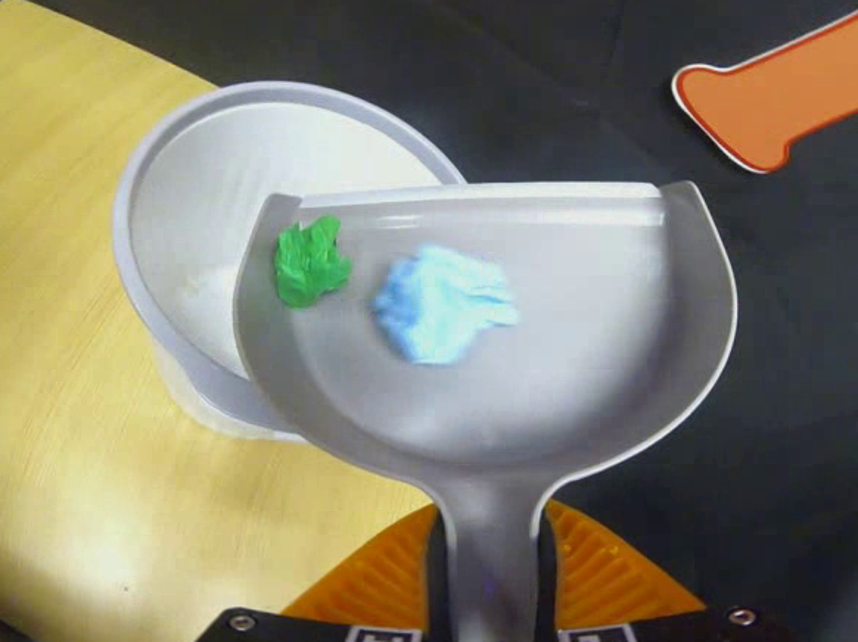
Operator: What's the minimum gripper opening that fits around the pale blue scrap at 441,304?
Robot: 50 mm
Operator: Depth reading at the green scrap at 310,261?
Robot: 165 mm
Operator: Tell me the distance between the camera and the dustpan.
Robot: 164 mm
